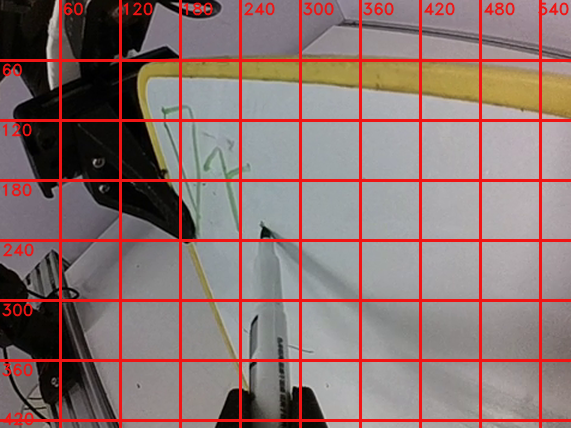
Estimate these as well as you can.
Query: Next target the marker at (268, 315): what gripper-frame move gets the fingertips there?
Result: 0.004 metres left, 0.011 metres up, 0.021 metres forward
